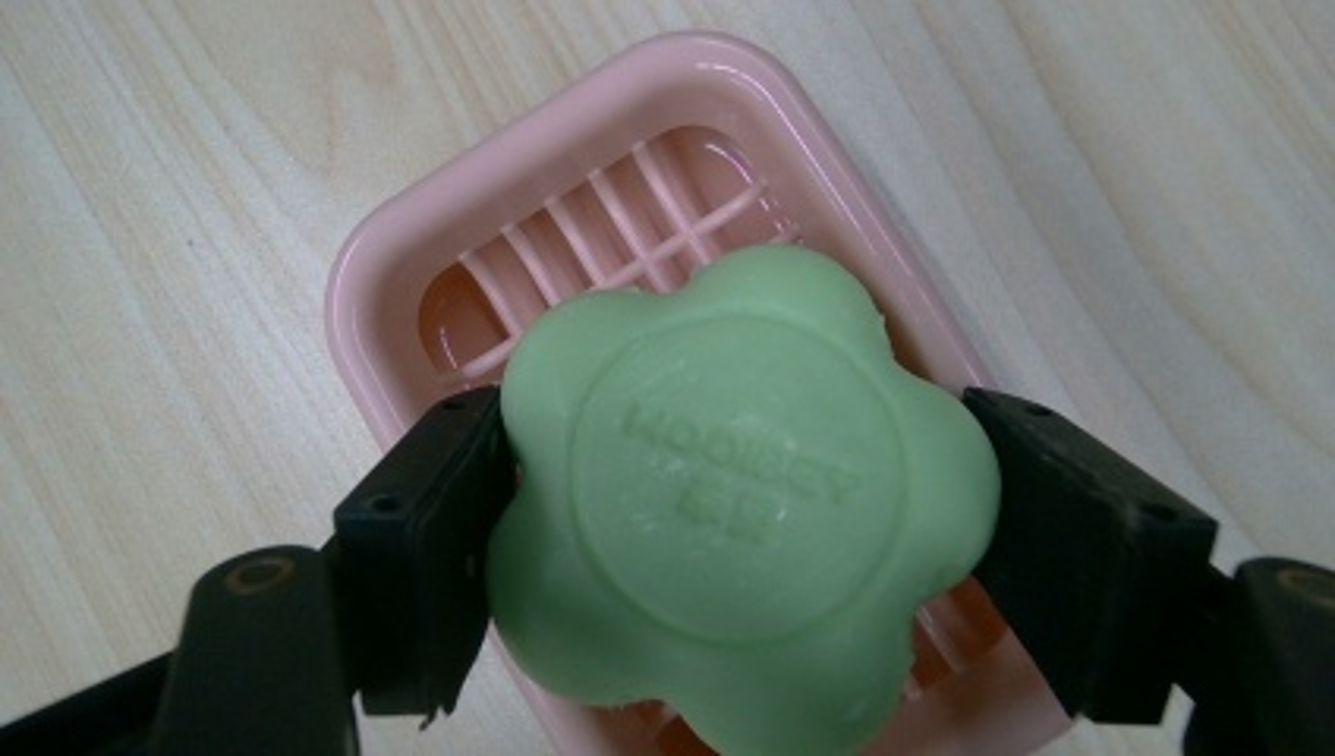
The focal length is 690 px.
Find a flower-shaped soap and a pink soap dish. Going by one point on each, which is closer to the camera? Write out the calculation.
Flower-shaped soap: pixel (754, 508), depth ≈ 7.0 cm
Pink soap dish: pixel (678, 165), depth ≈ 11.5 cm
Compare the depths: 7.0 < 11.5
Answer: flower-shaped soap
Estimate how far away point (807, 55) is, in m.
0.14
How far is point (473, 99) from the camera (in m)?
0.14
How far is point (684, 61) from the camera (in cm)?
10.5
